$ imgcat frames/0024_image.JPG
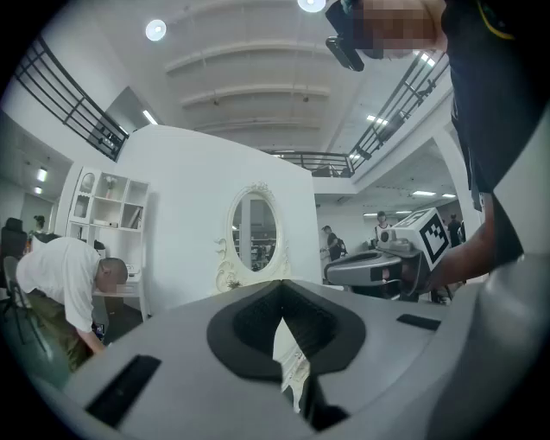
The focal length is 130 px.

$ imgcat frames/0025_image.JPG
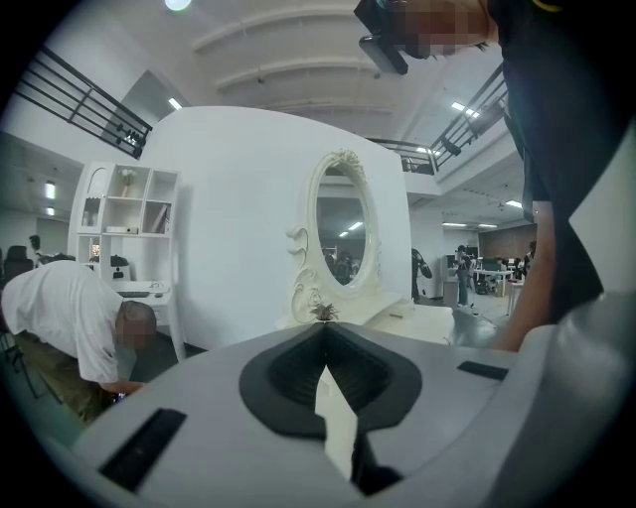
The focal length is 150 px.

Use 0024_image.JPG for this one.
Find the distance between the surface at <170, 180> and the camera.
150 cm

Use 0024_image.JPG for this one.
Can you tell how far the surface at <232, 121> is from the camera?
437 cm

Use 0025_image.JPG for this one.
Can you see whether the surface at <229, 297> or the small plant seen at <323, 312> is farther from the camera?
the surface at <229, 297>

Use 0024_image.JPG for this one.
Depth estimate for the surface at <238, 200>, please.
82 cm

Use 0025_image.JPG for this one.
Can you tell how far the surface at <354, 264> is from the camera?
82 cm

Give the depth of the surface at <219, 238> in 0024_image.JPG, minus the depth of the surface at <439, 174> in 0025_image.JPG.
-190 cm

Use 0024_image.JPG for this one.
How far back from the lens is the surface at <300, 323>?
8 cm

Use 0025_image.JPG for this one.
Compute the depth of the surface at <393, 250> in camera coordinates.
107 cm

